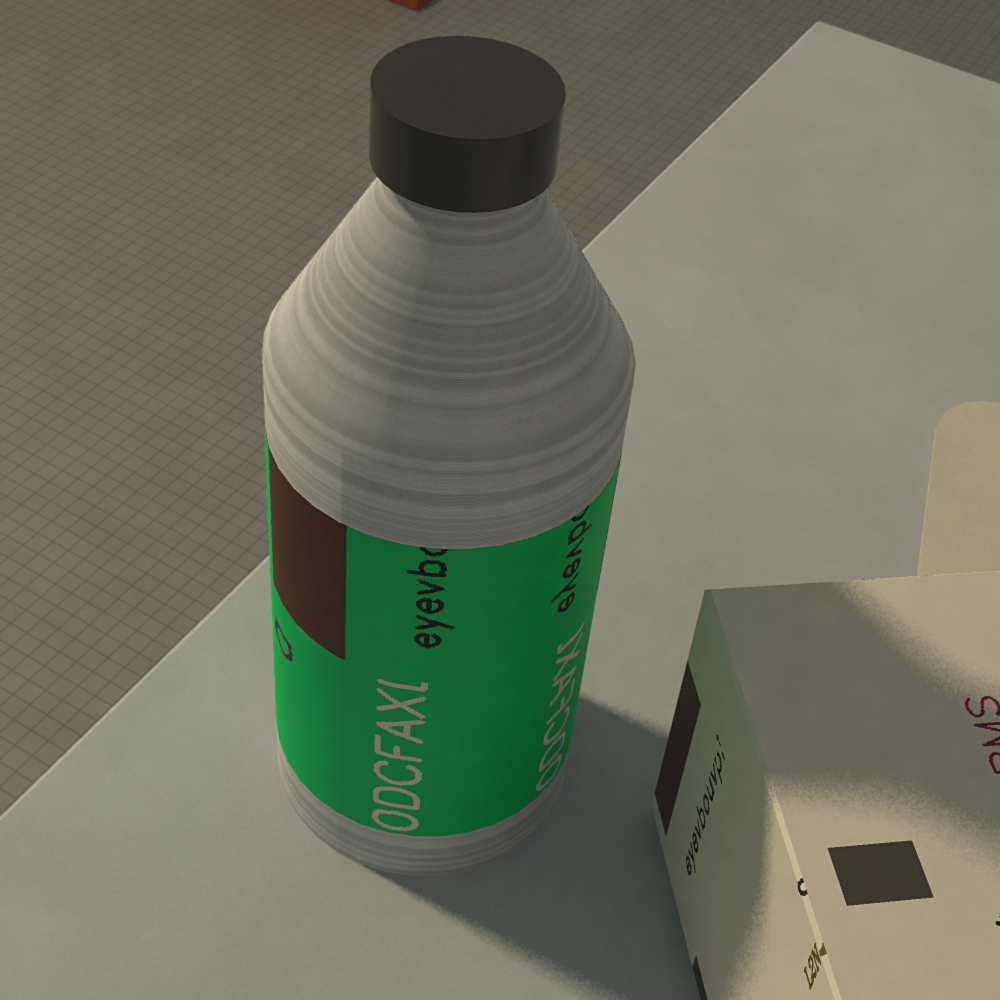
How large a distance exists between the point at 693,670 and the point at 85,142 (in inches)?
72.42

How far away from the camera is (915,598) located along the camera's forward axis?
0.31 metres

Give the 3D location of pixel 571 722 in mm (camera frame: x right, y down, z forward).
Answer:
(15, 47, 340)

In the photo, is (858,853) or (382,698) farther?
(382,698)

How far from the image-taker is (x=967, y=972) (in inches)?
9.93

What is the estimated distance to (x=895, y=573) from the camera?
41.7cm

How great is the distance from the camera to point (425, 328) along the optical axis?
254mm

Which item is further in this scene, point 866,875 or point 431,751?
point 431,751

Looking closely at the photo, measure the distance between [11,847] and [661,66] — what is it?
2046 millimetres

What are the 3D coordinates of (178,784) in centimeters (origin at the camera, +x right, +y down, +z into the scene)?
(-7.1, 6.3, 35.5)

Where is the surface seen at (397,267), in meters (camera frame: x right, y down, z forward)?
(-0.016, -0.037, 0.253)

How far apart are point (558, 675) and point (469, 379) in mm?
80

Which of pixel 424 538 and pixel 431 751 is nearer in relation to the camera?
pixel 424 538

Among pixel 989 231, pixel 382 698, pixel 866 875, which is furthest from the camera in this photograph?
pixel 989 231

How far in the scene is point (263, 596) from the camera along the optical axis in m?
0.40

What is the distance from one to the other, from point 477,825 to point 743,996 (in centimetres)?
6.7

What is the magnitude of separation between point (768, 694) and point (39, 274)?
65.01 inches

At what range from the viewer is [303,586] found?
0.29 m

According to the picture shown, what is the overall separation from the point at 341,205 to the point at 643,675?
64.15 inches

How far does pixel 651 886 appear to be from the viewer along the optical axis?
1.135ft

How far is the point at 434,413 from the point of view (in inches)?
10.12

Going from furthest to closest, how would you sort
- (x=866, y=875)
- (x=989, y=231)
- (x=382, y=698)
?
(x=989, y=231)
(x=382, y=698)
(x=866, y=875)

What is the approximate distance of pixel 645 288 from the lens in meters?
0.50
